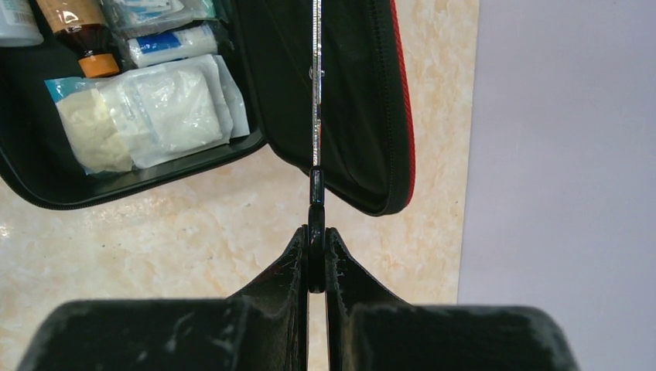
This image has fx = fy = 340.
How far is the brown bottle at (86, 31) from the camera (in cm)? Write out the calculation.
Real size ≈ 4.0 cm
Edges: (63, 44), (105, 21)
Size in pixels = √((105 - 63)² + (44 - 21)²) = 48 px
Distance = focal length × real size / size in pixels = 340 × 4.0 / 48 = 28.3 cm
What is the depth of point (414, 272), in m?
0.61
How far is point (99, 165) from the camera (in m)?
0.34
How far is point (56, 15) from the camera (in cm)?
28.0
